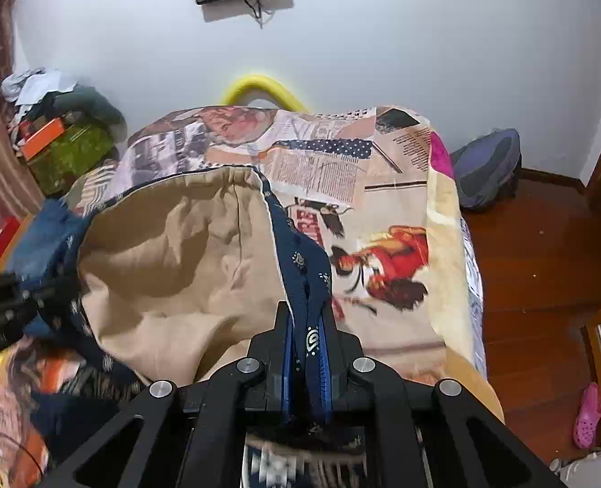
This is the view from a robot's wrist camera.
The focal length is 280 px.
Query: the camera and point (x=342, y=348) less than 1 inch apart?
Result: No.
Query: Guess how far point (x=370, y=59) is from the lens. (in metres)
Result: 1.022
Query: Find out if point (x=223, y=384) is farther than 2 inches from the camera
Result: Yes.
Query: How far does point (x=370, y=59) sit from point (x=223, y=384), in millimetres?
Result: 1329
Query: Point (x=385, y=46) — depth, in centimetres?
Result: 96.2
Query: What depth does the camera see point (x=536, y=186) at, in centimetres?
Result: 122.2
